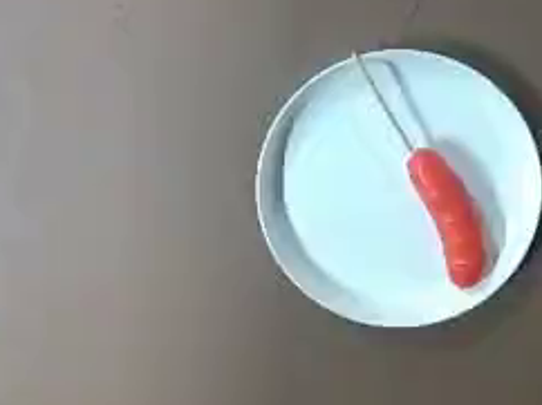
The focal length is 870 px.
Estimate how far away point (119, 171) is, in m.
0.589
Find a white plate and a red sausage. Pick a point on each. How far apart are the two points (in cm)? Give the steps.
White plate: pixel (346, 224), depth: about 57.8 cm
Red sausage: pixel (440, 186), depth: about 54.5 cm
Difference in the image plane: about 6.3 cm
Depth difference = 57.8 - 54.5 = 3.3 cm
Total distance = sqrt(difference in the image plane^2 + depth difference^2) = sqrt(6.3^2 + 3.3^2) = 7.1 cm
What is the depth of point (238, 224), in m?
0.588
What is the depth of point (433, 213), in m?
0.552
